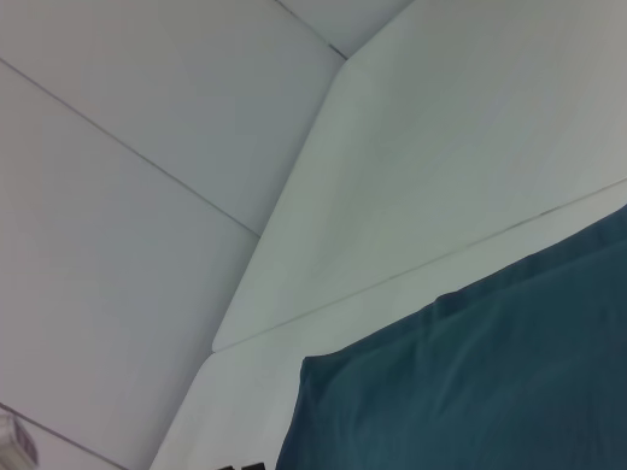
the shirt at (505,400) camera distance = 44.0 cm.
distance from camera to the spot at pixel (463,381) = 48.5 cm.
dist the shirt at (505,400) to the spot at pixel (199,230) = 68.1 cm.
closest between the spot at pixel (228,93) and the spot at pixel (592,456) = The spot at pixel (592,456).
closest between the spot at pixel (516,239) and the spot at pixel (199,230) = The spot at pixel (516,239).
